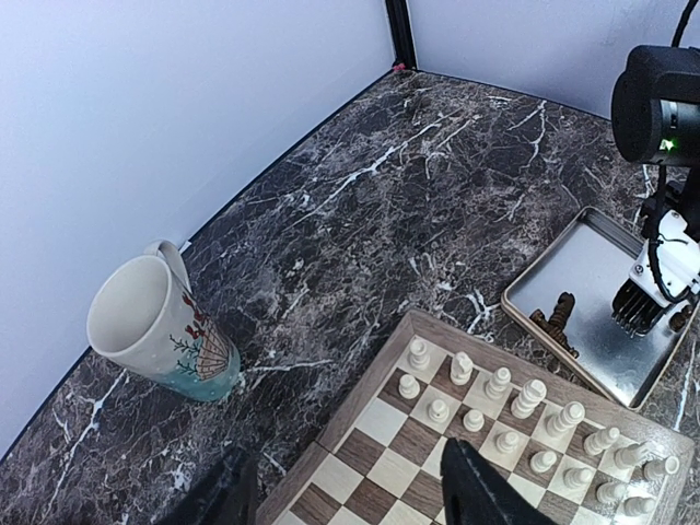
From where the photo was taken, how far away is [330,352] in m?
0.350

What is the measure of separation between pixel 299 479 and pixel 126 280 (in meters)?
0.222

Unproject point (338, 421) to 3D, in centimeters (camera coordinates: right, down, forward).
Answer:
(-0.2, 12.6, 28.2)

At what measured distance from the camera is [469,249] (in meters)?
0.379

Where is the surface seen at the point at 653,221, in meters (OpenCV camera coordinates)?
(0.225, -0.031, 0.204)

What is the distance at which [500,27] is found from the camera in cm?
52.9

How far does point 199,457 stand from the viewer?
0.312 m

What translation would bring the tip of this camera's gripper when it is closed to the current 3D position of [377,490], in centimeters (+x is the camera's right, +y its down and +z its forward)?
(2.5, 11.2, 14.8)

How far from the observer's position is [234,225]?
495 mm

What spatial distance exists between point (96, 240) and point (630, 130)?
552mm

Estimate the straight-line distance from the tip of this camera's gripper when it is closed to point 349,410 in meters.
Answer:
0.203

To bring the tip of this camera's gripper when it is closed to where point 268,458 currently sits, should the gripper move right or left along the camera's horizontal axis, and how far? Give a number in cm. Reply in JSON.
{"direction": "left", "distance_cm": 6.7}

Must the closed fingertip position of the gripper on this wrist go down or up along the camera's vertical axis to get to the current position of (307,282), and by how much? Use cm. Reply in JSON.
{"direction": "up", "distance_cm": 3.4}

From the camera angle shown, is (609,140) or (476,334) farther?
(609,140)

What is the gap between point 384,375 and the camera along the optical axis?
29.6 cm

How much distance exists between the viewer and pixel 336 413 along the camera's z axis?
0.287 meters

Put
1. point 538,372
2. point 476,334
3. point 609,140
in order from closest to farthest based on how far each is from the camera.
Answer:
1. point 538,372
2. point 476,334
3. point 609,140

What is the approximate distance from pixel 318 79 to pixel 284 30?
11.4cm

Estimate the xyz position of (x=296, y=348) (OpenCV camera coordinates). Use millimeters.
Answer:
(-43, 83, 361)

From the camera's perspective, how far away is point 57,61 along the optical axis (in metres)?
0.288

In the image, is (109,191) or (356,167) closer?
(109,191)

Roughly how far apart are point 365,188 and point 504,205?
6.87 inches

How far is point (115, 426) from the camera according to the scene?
351 mm

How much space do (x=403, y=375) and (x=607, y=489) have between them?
188 millimetres

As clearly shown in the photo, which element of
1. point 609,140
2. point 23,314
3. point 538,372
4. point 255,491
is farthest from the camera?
point 609,140

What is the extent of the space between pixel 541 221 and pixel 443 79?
1.206 feet

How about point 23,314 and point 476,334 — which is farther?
point 23,314
